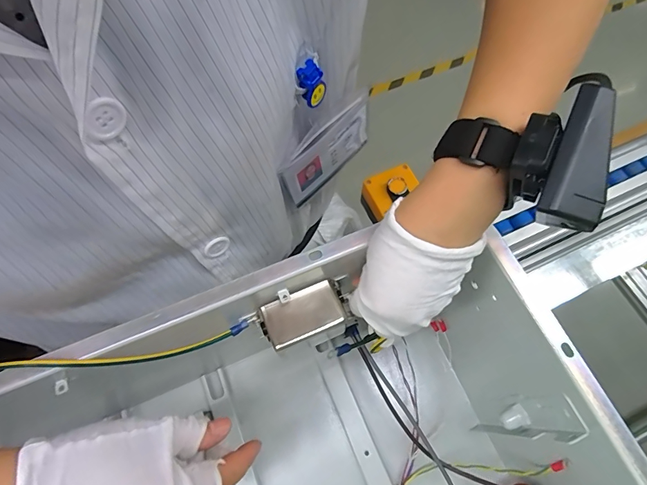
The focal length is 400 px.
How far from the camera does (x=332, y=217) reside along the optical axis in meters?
0.527

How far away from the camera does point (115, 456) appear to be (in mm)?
221

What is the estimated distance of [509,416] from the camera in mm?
335

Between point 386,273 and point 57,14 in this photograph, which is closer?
point 57,14

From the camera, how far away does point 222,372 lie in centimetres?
46.6

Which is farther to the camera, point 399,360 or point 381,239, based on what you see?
point 399,360

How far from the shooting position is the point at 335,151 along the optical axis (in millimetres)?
336

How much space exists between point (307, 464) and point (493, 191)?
1.208 ft

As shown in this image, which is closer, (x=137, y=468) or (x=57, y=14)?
(x=57, y=14)

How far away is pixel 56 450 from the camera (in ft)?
0.709

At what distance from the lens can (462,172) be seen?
0.227 metres

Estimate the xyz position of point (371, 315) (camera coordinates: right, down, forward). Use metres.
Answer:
(0.035, 0.052, 0.282)

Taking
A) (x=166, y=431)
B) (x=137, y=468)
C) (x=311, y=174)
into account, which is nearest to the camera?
(x=137, y=468)

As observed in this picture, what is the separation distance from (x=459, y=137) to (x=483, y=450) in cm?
37.2

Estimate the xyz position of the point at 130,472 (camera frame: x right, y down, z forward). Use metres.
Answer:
(-0.104, 0.125, 0.218)

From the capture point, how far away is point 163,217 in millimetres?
237

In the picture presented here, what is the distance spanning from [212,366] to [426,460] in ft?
0.854

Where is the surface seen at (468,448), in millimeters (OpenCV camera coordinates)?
(164, 233, 442)

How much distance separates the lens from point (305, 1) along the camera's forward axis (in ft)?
0.743

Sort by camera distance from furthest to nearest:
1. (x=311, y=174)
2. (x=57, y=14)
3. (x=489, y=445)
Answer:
(x=489, y=445) > (x=311, y=174) > (x=57, y=14)

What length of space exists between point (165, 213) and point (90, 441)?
134 mm

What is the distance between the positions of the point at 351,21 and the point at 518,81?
4.12 inches

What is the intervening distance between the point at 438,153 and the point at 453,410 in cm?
34.0
